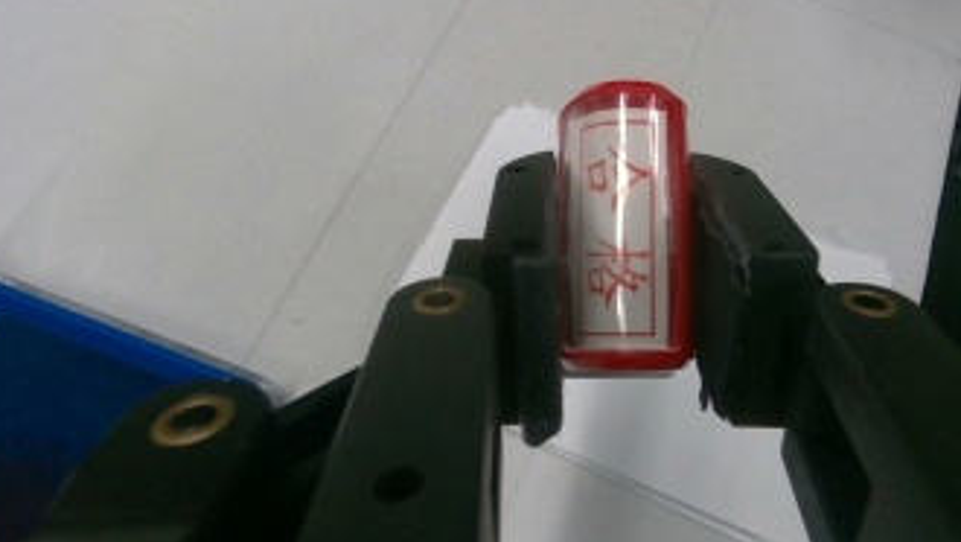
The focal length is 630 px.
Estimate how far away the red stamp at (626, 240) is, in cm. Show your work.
Physical size ≈ 4.7 cm
Opposite edges: (626, 83), (626, 374)
Size in the image = 374 - 83 = 291 px
Distance = focal length × physical size / size in the image = 630 × 4.7 / 291 = 10.2 cm
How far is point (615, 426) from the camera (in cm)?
19.8
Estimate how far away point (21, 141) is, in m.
0.21
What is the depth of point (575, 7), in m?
0.25
